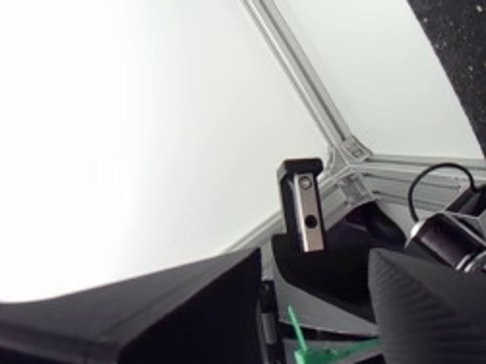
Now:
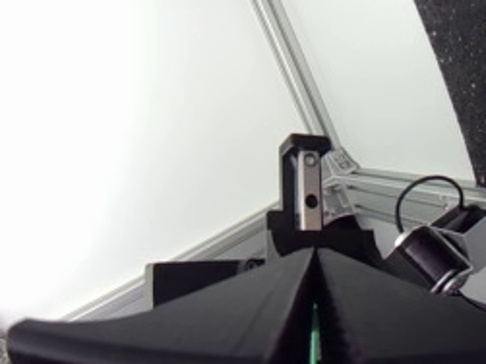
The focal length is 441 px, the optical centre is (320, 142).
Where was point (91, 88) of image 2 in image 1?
[98, 112]
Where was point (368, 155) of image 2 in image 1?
[379, 141]
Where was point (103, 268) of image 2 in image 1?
hidden
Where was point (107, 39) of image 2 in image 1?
[106, 62]
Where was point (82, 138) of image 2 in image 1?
[96, 162]
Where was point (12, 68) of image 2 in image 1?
[17, 105]
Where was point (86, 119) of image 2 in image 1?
[97, 143]
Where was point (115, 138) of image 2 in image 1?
[128, 157]
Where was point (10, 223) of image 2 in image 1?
[38, 254]
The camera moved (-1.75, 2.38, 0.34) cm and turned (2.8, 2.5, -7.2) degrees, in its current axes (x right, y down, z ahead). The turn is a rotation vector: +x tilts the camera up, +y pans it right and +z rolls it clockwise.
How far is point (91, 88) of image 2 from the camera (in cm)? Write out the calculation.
Match in image 1: (98, 112)
Lens distortion: too large to triangulate
Depth: about 67.9 cm
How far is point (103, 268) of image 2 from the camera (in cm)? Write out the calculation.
Match in image 1: hidden, so can't triangulate
Depth: about 69.5 cm
